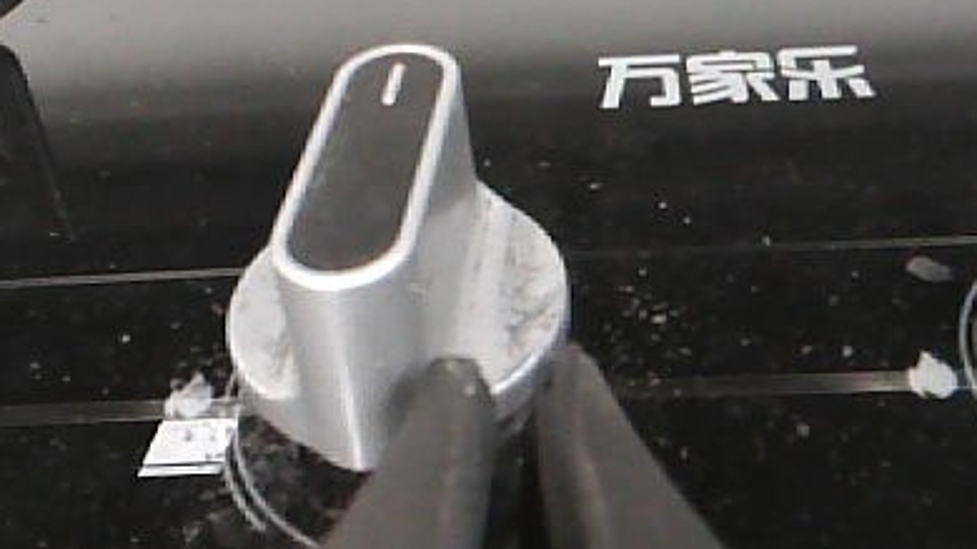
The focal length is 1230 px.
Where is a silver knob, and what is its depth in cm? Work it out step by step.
Position in the image: (389, 234)
Endpoints: (331, 462), (472, 154)
Span in pixels = √((472 − 331)² + (462 − 154)²) = 339 px
Real span ≈ 4.2 cm
Distance from the camera = focal length × real span ÷ span in pixels = 1230 × 4.2 ÷ 339 = 15.2 cm
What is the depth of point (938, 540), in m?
0.144
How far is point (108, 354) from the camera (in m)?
0.180
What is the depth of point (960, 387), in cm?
16.1
